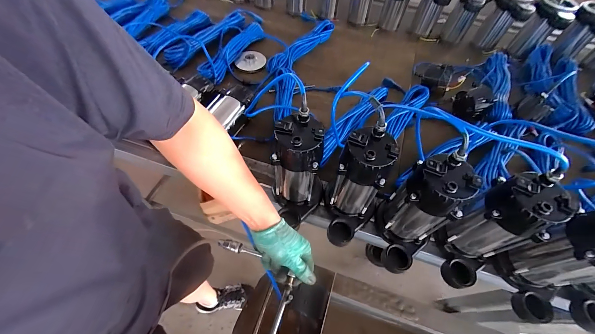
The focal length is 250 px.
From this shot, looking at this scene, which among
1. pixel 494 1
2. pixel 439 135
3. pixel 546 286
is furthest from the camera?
pixel 494 1

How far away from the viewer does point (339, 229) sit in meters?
0.58

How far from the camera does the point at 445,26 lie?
108.7 cm

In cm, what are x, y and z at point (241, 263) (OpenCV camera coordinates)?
(-30.0, 51.4, 133.4)

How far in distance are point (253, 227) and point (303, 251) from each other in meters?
0.10

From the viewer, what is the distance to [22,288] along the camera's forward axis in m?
0.19

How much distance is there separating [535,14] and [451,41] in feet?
0.86

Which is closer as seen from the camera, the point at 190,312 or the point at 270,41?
the point at 270,41

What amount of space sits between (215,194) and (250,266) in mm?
1028

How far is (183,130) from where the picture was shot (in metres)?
0.38

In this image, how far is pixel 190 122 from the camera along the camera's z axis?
14.85 inches

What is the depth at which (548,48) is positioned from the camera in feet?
3.13

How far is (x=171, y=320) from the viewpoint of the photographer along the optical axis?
3.746 ft

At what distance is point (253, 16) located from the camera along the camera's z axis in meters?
1.03

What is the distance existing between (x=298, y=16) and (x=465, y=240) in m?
1.07

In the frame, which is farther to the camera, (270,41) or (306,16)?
(306,16)

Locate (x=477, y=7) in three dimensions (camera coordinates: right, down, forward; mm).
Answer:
(628, -560, 879)

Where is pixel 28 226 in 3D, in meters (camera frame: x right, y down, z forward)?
(-0.194, 0.043, 0.181)

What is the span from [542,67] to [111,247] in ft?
4.43

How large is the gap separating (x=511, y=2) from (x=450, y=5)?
0.27 metres

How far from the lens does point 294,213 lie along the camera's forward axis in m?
0.58

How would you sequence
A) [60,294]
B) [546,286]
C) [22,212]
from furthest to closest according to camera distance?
[546,286], [60,294], [22,212]

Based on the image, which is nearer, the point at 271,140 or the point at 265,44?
the point at 271,140
